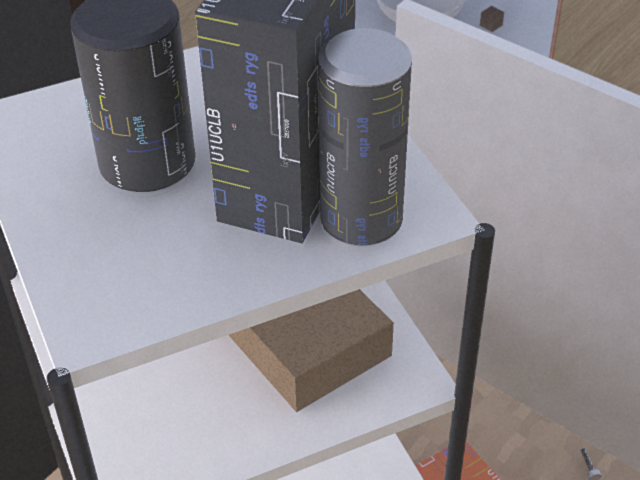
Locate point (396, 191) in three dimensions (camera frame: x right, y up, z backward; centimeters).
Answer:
(4.7, 3.0, -69.4)

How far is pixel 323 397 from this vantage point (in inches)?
33.55

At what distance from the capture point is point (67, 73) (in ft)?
4.886

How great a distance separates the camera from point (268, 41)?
61.8 centimetres

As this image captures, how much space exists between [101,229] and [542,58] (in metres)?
0.748

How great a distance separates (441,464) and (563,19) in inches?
92.53

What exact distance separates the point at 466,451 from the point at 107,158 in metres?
0.576

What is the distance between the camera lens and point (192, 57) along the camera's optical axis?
864 mm

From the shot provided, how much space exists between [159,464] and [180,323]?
0.178 m

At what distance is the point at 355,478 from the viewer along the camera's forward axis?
3.296 ft

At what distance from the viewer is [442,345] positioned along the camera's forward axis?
1.766 m

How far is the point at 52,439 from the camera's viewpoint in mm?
1101

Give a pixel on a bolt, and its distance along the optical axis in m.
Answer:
[593, 472], 1.211 m

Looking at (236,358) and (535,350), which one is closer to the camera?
(236,358)

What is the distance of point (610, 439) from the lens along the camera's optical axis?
5.361 feet

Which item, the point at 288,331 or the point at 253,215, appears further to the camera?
the point at 288,331

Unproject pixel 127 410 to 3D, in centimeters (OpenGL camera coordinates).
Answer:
(-14.3, -12.7, -84.5)

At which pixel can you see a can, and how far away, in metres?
(135,91), 0.694 metres

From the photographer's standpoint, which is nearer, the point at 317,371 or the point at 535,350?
the point at 317,371
